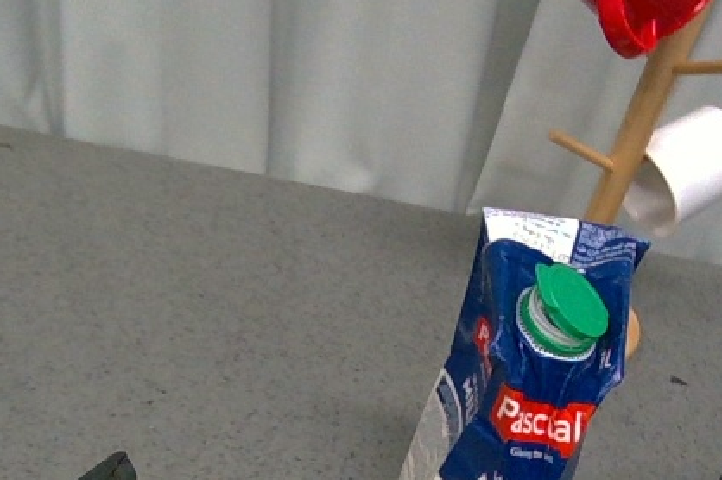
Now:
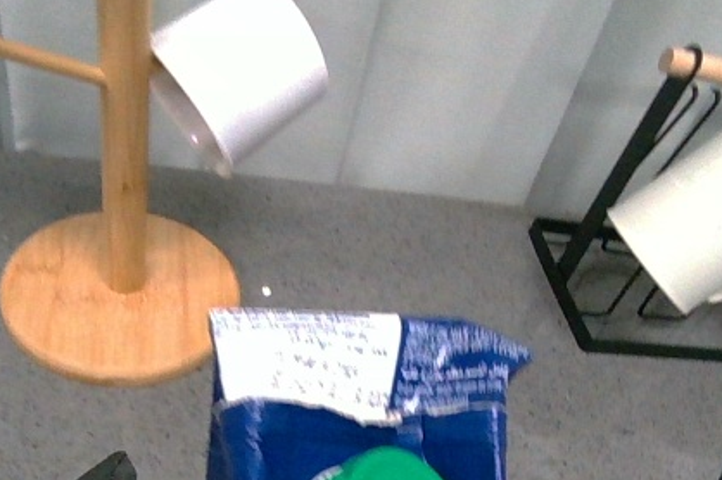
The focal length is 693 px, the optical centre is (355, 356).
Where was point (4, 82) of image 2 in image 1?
[479, 170]
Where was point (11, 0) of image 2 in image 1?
[509, 117]
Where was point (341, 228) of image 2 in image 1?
[704, 292]
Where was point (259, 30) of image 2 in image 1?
[715, 140]
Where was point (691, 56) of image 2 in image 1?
out of view
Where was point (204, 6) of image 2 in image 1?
[676, 124]
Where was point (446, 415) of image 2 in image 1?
moved
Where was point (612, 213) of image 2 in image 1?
out of view
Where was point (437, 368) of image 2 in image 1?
moved
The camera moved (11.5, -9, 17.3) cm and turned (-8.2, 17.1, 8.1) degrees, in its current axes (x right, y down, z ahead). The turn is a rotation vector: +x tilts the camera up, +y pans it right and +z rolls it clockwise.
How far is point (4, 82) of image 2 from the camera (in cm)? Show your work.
Same point in image 1: (479, 170)
Lens distortion: small
With the camera's turn undone = (479, 170) rotated by (8.2, -17.1, -8.1) degrees = (236, 57)
Disparity in x = 236 - 4 = 232 px
Pixels from centre = 236 - 355 = -119 px
Depth = (focal length * move right - pixels from centre * move ahead) / disparity = (693 * 11.5 - (-119) * 17.3) / 232 = (7969.5 - (-2058.7)) / 232 = 10028.2 / 232 = 43.2 cm
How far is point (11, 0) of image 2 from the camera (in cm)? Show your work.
Same point in image 1: (509, 117)
Lens distortion: small
With the camera's turn undone = (509, 117) rotated by (8.2, -17.1, -8.1) degrees = (259, -2)
Disparity in x = 259 - 11 = 248 px
Pixels from centre = 259 - 355 = -96 px
Depth = (focal length * move right - pixels from centre * move ahead) / disparity = (693 * 11.5 - (-96) * 17.3) / 248 = (7969.5 - (-1660.8)) / 248 = 9630.3 / 248 = 38.8 cm
